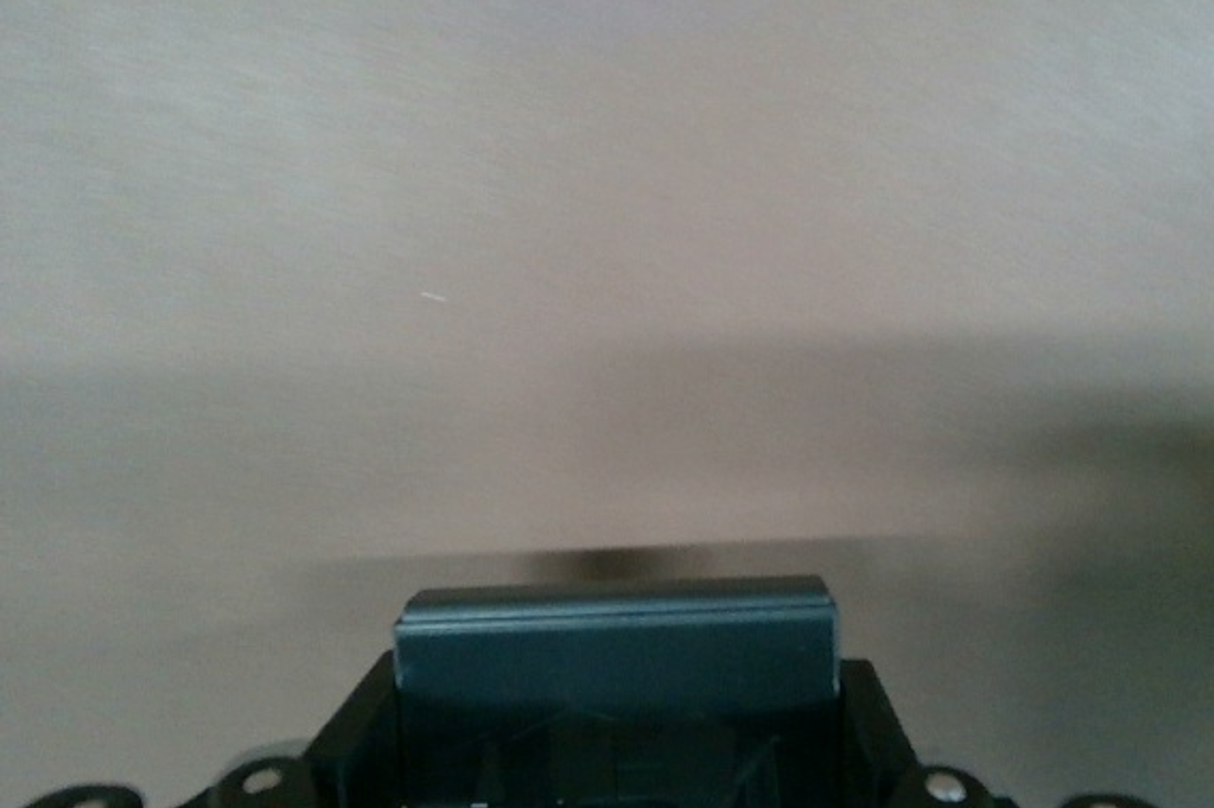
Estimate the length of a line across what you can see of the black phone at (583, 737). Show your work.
Real span ≈ 7.1 cm
Endpoints: (402, 737), (836, 737)
Span in pixels = 836 - 402 = 434 px
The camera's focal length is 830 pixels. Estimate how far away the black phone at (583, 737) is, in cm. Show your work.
Distance from the camera = focal length × real span / span in pixels = 830 × 7.1 / 434 = 13.6 cm
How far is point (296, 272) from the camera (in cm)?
17.1
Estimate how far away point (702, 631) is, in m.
0.134
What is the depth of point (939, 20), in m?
0.170
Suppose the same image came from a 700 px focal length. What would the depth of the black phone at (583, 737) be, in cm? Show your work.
Distance from the camera = focal length × real span / span in pixels = 700 × 7.1 / 434 = 11.5 cm
